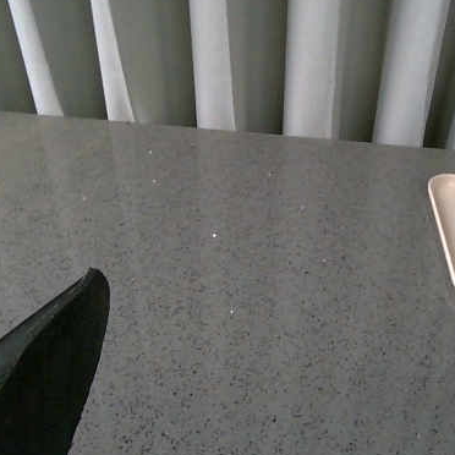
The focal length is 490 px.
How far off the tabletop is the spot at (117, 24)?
0.154 metres.

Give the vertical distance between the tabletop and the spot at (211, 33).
0.145 metres.

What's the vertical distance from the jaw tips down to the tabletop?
0.235 metres.

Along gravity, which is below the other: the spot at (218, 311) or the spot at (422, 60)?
The spot at (218, 311).

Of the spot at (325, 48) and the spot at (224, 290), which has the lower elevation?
The spot at (224, 290).

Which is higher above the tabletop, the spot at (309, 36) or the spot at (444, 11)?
The spot at (444, 11).

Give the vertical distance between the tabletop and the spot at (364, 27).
0.155 metres.

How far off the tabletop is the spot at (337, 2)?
0.191 metres.

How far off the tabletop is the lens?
0.306 metres.

